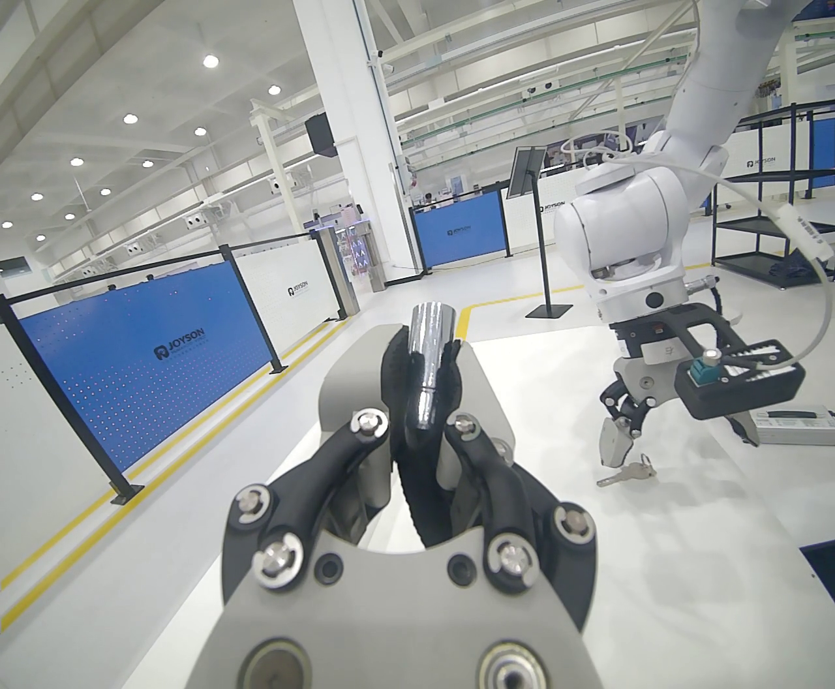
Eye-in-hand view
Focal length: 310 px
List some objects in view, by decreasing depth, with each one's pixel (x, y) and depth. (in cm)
- blue barrier panel: [472, 227], 498.5 cm
- black loudspeaker: [318, 127], 452.6 cm
- white barrier panel: [555, 190], 427.4 cm
- white barrier panel: [290, 288], 333.9 cm
- blue barrier panel: [138, 363], 186.3 cm
- silver key: [642, 470], 33.5 cm

